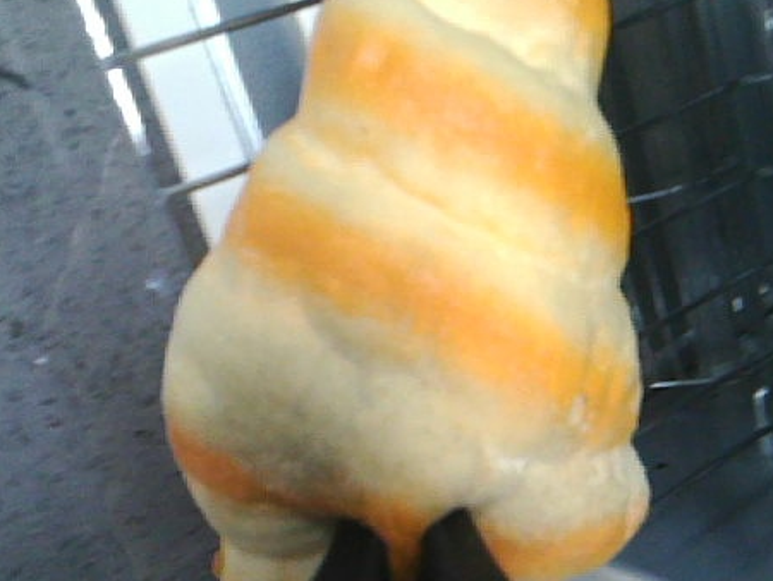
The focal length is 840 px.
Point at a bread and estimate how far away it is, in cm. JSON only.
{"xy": [425, 258], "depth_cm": 10.4}
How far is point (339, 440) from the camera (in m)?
0.10
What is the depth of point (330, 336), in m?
0.10
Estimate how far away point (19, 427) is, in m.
0.21
